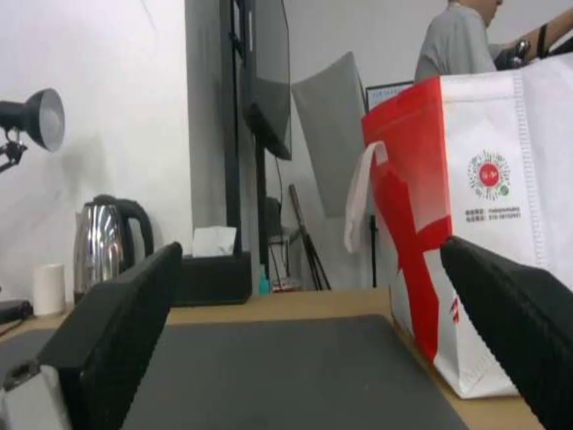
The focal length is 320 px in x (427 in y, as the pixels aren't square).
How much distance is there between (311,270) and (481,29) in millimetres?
2347

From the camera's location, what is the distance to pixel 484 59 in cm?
102.4

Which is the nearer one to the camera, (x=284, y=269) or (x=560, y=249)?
(x=560, y=249)

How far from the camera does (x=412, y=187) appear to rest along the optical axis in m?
0.411

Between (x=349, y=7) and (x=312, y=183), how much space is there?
1.271 meters

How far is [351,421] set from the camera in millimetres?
344

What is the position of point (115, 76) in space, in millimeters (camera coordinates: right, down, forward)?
(-518, -316, 975)

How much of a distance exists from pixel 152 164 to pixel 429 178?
0.818 metres

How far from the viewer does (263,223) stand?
1564mm

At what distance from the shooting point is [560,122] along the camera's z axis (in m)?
0.360

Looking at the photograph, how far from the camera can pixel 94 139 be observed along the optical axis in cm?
98.8

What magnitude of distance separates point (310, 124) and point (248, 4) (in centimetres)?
106.4

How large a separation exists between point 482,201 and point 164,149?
0.848 m

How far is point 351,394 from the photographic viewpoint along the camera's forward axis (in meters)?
0.396

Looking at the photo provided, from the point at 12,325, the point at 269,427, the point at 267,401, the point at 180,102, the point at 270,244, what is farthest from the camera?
the point at 270,244

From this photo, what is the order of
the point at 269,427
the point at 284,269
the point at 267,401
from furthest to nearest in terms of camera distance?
the point at 284,269
the point at 267,401
the point at 269,427

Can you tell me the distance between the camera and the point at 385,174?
453 mm

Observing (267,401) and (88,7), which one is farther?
(88,7)

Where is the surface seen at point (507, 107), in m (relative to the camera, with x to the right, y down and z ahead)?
(0.258, -0.094, 0.375)

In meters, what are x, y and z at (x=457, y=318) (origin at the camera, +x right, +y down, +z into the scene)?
(0.196, 0.089, 0.369)

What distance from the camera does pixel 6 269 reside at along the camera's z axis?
1.031 metres

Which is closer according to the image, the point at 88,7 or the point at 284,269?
the point at 88,7

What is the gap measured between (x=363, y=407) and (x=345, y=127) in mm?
1483
